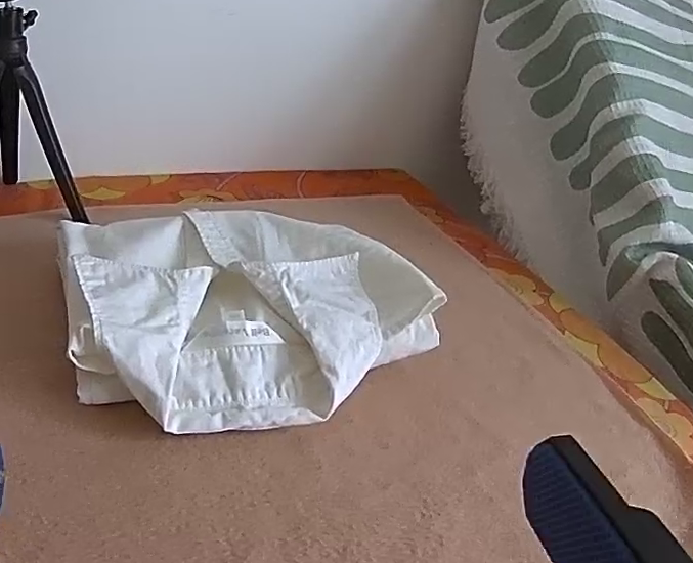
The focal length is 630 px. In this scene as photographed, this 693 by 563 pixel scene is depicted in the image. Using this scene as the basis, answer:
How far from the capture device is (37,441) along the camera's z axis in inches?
12.38

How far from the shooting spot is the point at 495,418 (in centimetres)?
40.8

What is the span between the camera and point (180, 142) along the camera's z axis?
65.9cm

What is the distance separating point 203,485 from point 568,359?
0.308m

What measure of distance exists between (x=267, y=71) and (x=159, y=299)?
37.2cm

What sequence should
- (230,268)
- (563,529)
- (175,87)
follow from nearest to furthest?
(563,529) < (230,268) < (175,87)

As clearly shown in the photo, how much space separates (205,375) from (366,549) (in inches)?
5.28

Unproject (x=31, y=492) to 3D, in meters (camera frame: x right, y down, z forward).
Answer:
(-0.159, 0.112, 0.284)

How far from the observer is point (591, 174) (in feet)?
2.068

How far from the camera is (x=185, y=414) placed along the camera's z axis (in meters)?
0.338

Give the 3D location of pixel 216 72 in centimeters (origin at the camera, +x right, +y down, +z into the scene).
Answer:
(-13.4, -22.2, 63.4)

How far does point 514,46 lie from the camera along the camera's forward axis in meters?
0.673

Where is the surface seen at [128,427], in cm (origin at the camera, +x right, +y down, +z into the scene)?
(-12.3, 8.5, 34.1)

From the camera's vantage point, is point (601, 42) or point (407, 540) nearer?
point (407, 540)

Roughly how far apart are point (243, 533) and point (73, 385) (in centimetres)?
14.7

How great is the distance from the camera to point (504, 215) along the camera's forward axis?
692 millimetres

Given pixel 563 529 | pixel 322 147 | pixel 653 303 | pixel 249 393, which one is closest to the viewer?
pixel 563 529

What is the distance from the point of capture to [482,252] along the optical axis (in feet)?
2.093

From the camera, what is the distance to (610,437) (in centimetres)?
40.8

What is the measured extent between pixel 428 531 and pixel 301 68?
524 millimetres

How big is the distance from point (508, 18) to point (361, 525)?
23.01 inches

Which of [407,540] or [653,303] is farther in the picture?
[653,303]

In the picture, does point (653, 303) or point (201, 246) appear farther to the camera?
point (653, 303)
